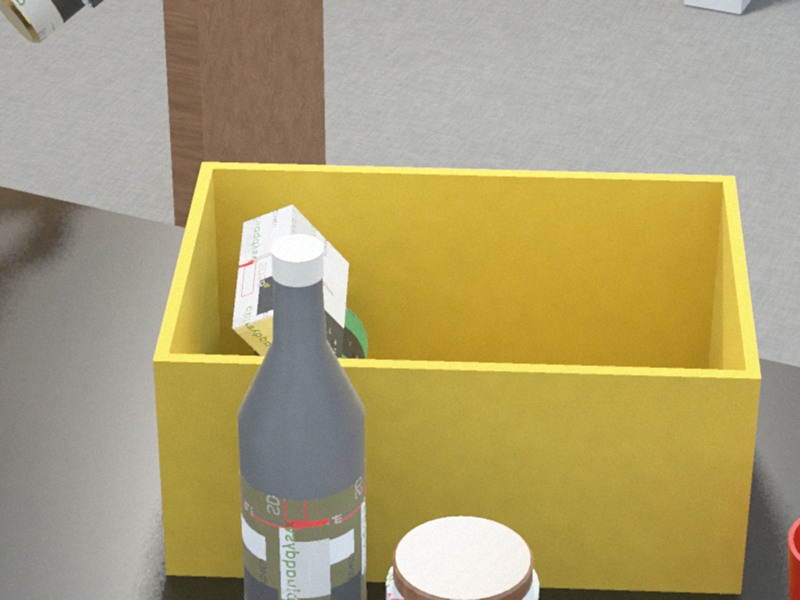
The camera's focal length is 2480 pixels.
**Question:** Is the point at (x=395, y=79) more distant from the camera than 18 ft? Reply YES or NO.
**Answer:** NO

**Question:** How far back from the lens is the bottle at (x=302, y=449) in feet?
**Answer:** Roughly 4.8 ft.

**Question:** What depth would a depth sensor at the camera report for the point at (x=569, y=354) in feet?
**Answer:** Close to 6.0 ft.

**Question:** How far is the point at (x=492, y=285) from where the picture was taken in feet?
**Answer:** Somewhere near 5.9 ft.

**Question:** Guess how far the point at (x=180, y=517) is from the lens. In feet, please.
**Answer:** It's 5.3 ft away.

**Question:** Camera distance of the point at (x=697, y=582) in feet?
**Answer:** Roughly 5.4 ft from the viewpoint.

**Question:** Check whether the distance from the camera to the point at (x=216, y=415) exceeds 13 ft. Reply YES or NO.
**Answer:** NO

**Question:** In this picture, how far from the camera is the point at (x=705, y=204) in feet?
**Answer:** Close to 5.8 ft.

